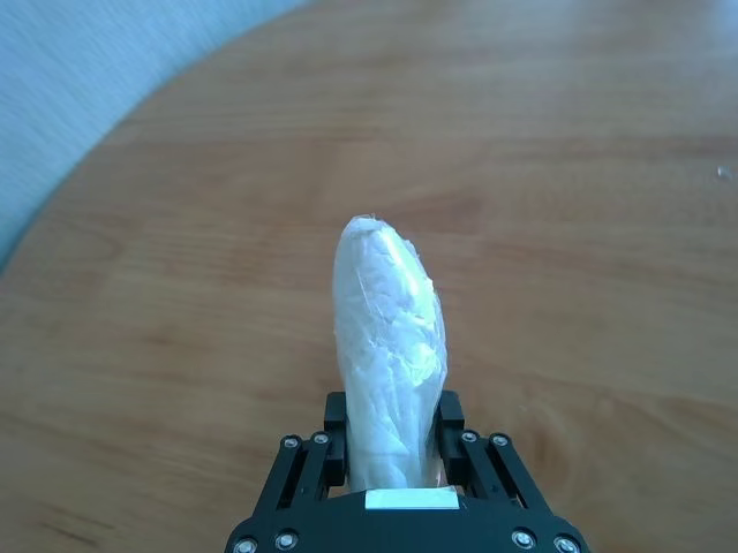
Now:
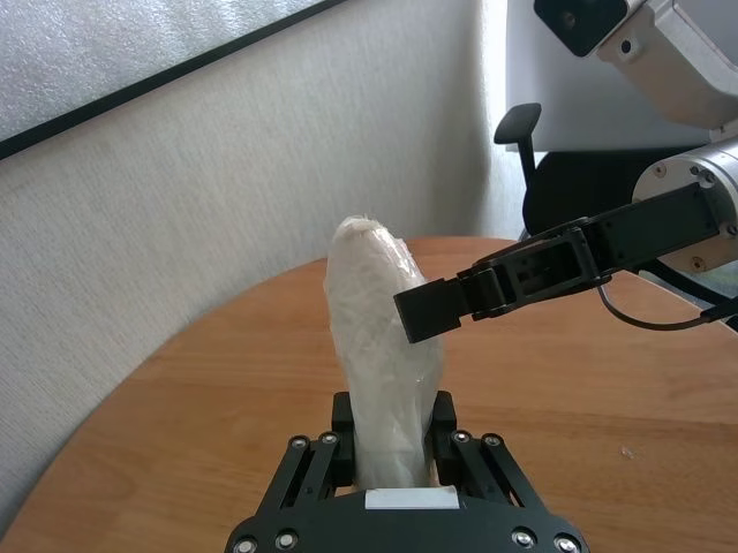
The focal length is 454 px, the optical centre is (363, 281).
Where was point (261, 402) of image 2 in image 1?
[259, 155]
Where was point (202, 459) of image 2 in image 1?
[195, 216]
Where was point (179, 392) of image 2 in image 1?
[160, 153]
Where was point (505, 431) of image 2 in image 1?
[565, 162]
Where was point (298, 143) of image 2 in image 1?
out of view
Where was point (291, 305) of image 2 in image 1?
[286, 51]
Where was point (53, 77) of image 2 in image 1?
out of view
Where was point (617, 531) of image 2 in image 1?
[707, 253]
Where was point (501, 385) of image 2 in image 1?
[559, 114]
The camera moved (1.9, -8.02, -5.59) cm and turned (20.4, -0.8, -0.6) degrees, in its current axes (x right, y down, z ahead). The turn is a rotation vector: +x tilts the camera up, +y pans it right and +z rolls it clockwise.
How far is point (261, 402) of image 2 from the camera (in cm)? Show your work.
In image 1: (259, 155)
Lens distortion: small
Without the rotation = (259, 155) rotated by (-20.4, 0.8, 0.6) degrees = (269, 319)
Parallax in y = 319 - 402 = -83 px
Pixels from centre = 319 - 281 = 38 px
Depth = (focal length * move down - pixels from centre * move ahead) / parallax = (454 * (-8.02) - 38 * (-5.59)) / (-83) = (-3641.08 - (-212.42)) / (-83) = -3428.66 / (-83) = 41.3 cm
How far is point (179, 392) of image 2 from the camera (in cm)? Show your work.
In image 1: (160, 153)
Lens distortion: small
Without the rotation = (160, 153) rotated by (-20.4, 0.8, 0.6) degrees = (175, 316)
Parallax in y = 316 - 392 = -76 px
Pixels from centre = 316 - 281 = 35 px
Depth = (focal length * move down - pixels from centre * move ahead) / parallax = (454 * (-8.02) - 35 * (-5.59)) / (-76) = (-3641.08 - (-195.65)) / (-76) = -3445.43 / (-76) = 45.3 cm
